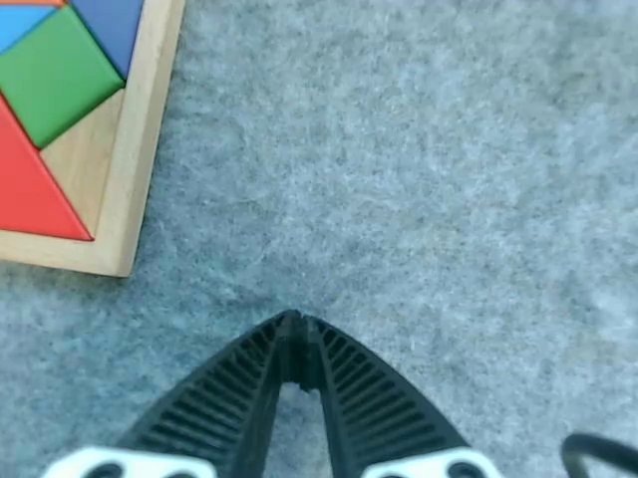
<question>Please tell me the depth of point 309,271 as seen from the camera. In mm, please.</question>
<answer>It's roughly 138 millimeters from the lens.</answer>
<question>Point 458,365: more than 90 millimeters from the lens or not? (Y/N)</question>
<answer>Y</answer>
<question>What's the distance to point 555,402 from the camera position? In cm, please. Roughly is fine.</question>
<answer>Roughly 13 centimeters.</answer>
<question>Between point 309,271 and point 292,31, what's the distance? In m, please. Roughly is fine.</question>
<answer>Just about 0.08 meters.</answer>
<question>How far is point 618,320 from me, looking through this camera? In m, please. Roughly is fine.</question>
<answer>Looks like 0.13 meters.</answer>
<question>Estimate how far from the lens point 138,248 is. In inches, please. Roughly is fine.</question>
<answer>Approximately 6 inches.</answer>
